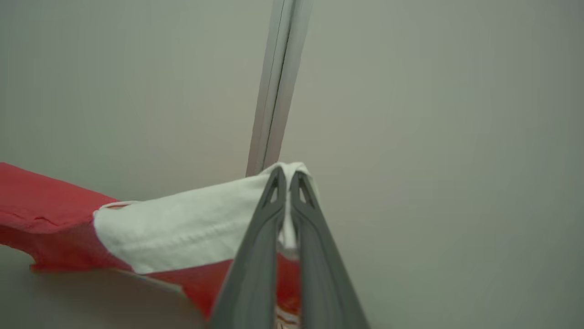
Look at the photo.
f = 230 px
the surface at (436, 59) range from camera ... 399 mm.
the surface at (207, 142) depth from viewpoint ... 533 mm.
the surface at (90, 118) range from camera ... 565 mm.
